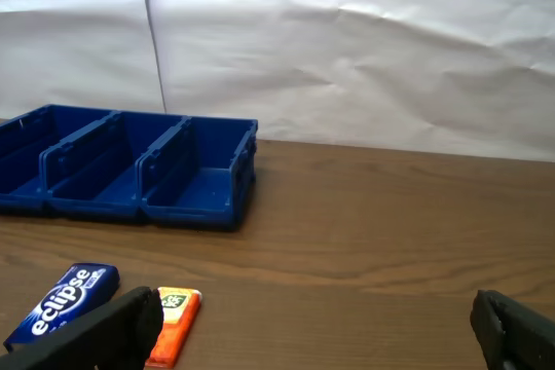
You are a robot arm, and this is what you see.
Measured from the fingertips, the orange box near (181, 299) is 220 millimetres away.
The Euclidean distance from the gripper fingertips to the blue pack near (82, 291) is 258 millimetres.
